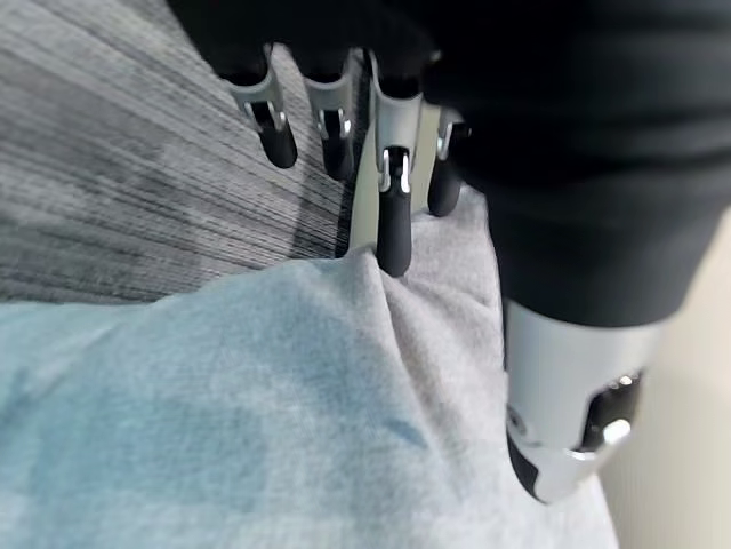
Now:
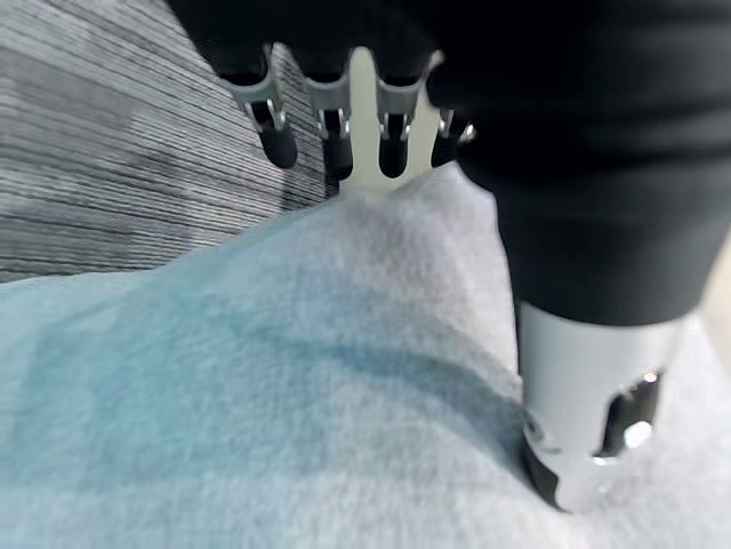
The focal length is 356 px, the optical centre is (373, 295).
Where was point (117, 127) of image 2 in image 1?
[146, 156]
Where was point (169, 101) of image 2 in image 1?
[201, 137]
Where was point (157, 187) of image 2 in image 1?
[173, 214]
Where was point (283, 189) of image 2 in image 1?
[296, 227]
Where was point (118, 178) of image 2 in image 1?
[137, 203]
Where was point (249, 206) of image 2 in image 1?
[260, 240]
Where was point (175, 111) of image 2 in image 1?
[205, 147]
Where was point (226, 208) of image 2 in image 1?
[237, 240]
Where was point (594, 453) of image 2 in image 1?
on the gripper
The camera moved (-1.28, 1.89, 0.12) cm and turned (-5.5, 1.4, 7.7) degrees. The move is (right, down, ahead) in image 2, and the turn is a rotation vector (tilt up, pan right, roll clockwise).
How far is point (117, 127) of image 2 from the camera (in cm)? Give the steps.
Match in image 1: (146, 156)
Lens distortion: small
Without the rotation = (146, 156) rotated by (5.5, -1.4, -7.7) degrees = (104, 147)
Shift in y = 147 - 127 = 20 px
Pixels from centre = 147 - 295 = -148 px
Depth = (focal length · move down - pixels from centre · move ahead) / shift = (356 · 1.89 - (-148) · 0.12) / 20 = (672.84 - (-17.76)) / 20 = 690.6 / 20 = 34.5 cm
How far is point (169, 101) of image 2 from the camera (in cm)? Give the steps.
Match in image 1: (201, 137)
Lens distortion: small
Without the rotation = (201, 137) rotated by (5.5, -1.4, -7.7) degrees = (159, 119)
Shift in y = 119 - 101 = 18 px
Pixels from centre = 119 - 295 = -176 px
Depth = (focal length · move down - pixels from centre · move ahead) / shift = (356 · 1.89 - (-176) · 0.12) / 18 = (672.84 - (-21.12)) / 18 = 693.96 / 18 = 38.6 cm
